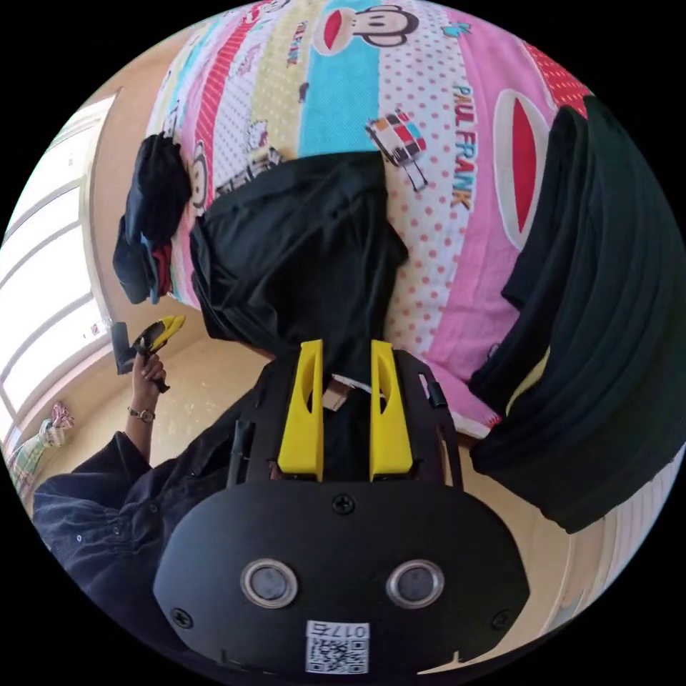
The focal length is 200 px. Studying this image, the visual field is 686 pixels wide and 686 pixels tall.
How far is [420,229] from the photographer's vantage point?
0.658 feet

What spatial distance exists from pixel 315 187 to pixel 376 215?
0.090 meters

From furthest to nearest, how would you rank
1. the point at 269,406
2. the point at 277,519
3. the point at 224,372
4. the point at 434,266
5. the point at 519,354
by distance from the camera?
the point at 224,372 > the point at 434,266 > the point at 519,354 > the point at 269,406 > the point at 277,519

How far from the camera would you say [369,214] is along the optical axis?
20.4 cm

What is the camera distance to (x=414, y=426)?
2.77 inches

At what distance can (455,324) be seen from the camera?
225 mm

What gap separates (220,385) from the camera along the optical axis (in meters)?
1.218

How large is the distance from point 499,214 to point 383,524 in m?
0.271

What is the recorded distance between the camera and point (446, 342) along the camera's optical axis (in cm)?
23.7

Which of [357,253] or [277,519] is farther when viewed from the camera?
[357,253]

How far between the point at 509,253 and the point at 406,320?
0.155 meters

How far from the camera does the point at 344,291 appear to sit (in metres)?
0.260

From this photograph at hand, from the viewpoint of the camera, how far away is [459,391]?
22.3 centimetres

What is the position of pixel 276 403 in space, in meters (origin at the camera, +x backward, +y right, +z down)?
(-0.079, -0.028, 0.023)

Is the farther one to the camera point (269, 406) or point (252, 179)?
point (252, 179)

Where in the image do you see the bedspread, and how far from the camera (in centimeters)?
(443, 236), 19.1 centimeters

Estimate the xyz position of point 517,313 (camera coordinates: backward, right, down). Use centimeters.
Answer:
(-18.0, 20.4, -4.2)

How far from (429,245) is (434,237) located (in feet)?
0.039
